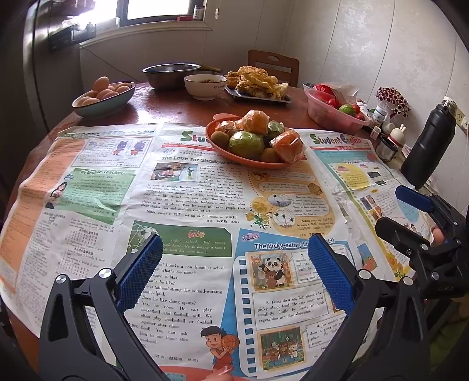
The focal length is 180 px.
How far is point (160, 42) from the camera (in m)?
0.818
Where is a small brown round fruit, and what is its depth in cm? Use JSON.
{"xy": [220, 139], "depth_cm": 24.9}
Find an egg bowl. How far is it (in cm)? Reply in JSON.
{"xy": [111, 105], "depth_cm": 31.1}
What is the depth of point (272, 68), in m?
1.094
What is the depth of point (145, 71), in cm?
40.9
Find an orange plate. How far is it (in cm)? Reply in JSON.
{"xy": [210, 129], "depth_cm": 27.7}
